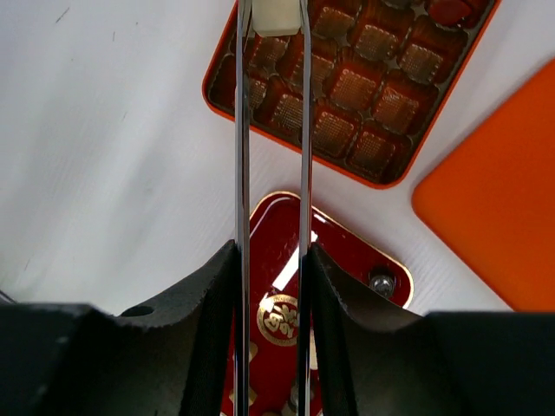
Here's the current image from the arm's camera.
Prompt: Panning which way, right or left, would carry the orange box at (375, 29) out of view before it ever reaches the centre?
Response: left

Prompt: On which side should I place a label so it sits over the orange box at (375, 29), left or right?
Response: right

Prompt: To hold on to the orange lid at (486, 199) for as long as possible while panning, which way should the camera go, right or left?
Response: right

